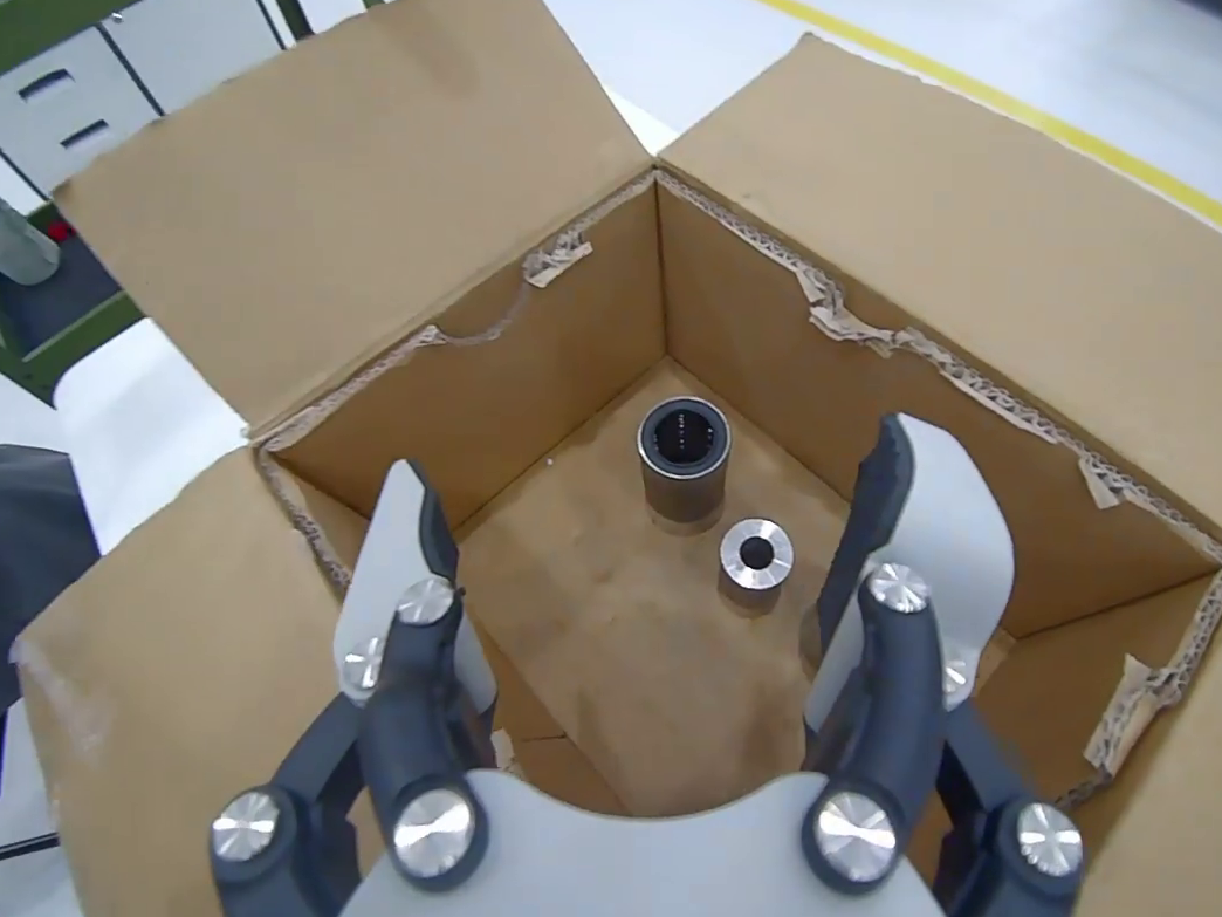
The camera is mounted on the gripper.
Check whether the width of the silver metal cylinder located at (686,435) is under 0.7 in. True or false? false
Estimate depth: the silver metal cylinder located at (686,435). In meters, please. 0.323 m
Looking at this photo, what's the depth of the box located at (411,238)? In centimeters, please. 23.6 cm
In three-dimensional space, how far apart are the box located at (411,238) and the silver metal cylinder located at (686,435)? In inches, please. 6.7 in
